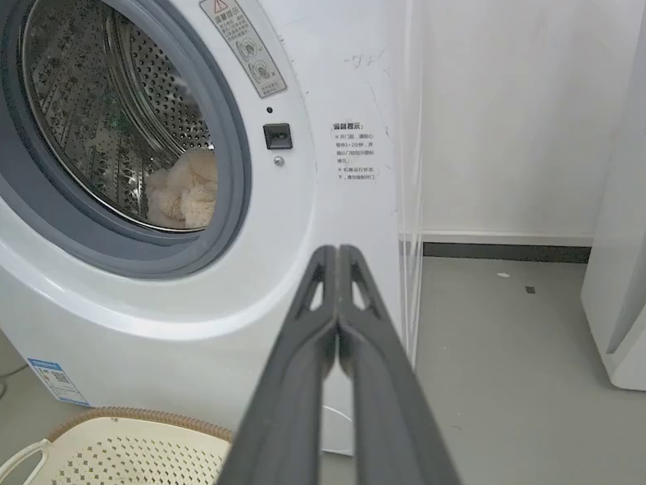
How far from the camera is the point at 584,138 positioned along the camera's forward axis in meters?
0.71

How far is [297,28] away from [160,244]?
0.35 metres

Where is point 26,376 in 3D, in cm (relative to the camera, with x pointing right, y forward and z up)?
(-60.4, 82.0, -27.3)

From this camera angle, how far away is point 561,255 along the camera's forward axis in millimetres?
851

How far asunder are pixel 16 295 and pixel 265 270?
0.38 meters

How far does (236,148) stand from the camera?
0.35m

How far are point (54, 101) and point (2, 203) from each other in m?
0.15

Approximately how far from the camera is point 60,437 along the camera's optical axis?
51.0 cm

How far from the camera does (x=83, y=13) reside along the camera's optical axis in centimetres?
46.6

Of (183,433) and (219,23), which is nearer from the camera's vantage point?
(219,23)

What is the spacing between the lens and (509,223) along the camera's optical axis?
84.6 cm

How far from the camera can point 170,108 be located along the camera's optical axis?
63.2cm

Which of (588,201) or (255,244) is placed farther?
(588,201)

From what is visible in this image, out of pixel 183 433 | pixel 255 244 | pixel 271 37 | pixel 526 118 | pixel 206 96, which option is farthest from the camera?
pixel 526 118

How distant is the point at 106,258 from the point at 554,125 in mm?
755

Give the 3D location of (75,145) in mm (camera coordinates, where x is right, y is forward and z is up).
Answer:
(-344, 557, 135)

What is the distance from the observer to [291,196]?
1.202 feet

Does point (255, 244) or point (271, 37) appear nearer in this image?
point (271, 37)

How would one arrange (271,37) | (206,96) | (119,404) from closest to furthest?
1. (271,37)
2. (206,96)
3. (119,404)

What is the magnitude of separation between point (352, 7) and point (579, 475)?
24.39 inches

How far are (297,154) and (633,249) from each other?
478 mm

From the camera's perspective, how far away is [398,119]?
306 mm

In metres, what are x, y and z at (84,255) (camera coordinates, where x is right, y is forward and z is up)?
(-0.289, 0.490, -0.016)
